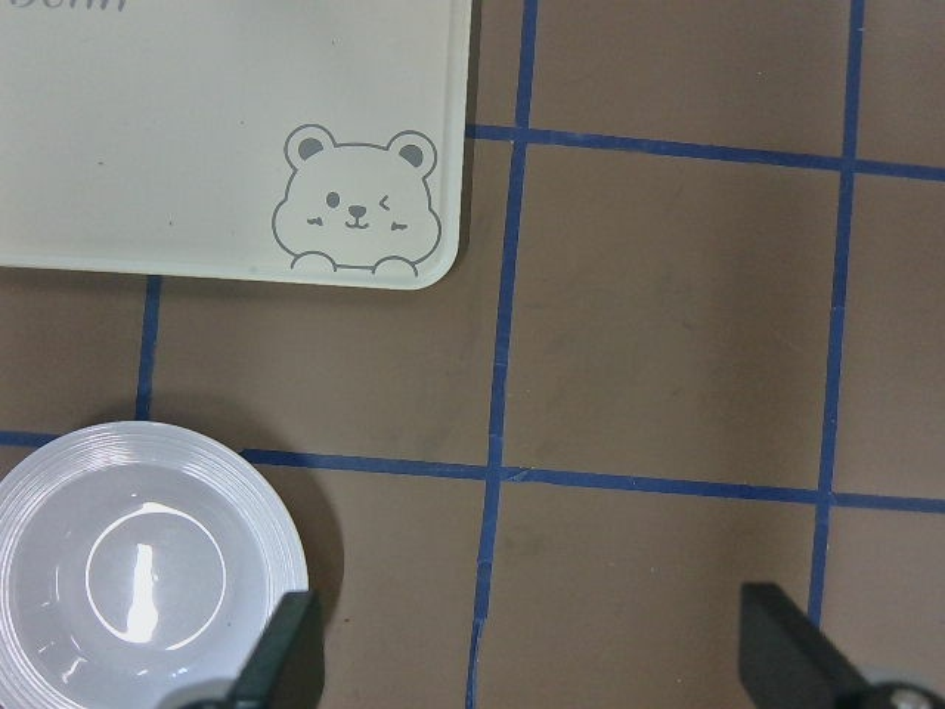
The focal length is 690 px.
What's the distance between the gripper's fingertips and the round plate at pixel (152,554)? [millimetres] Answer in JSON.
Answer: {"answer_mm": 395}
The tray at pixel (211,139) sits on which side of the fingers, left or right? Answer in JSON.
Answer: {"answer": "left"}
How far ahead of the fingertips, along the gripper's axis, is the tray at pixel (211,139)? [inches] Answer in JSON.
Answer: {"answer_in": 13.2}
